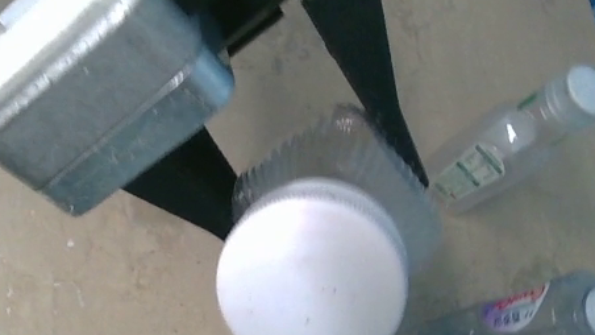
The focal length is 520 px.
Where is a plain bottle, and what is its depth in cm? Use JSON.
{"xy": [507, 144], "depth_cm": 38.8}
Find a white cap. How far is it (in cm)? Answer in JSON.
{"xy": [311, 271], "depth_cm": 10.2}
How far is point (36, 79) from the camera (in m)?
0.079
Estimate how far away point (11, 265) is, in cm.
35.1
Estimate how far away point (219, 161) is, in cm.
20.1
